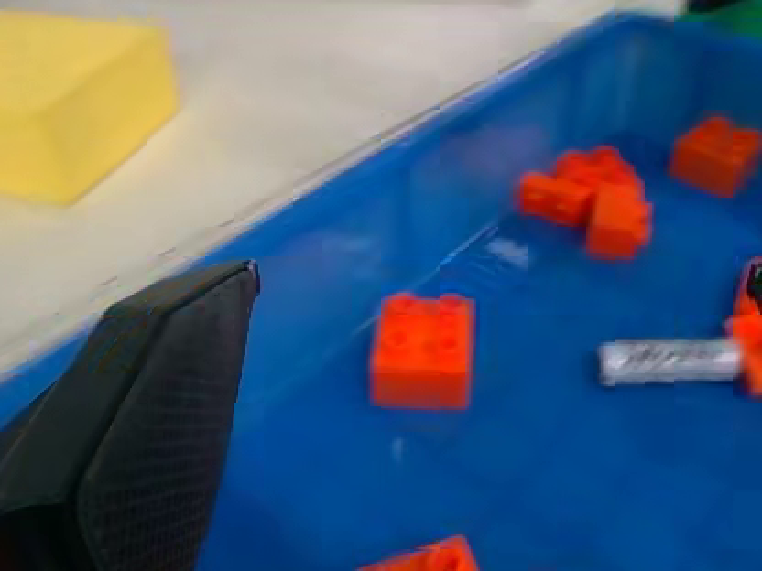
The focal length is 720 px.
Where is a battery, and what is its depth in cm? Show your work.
Position in the image: (629, 363)
Edges: (600, 363), (741, 358)
Apparent size = √((741 − 600)² + (363 − 358)²) = 141 px
Physical size ≈ 4.6 cm
Depth = focal length × physical size ÷ apparent size = 720 × 4.6 ÷ 141 = 23.5 cm
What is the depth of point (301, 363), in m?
0.245
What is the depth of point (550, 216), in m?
0.311
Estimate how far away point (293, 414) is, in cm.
23.3
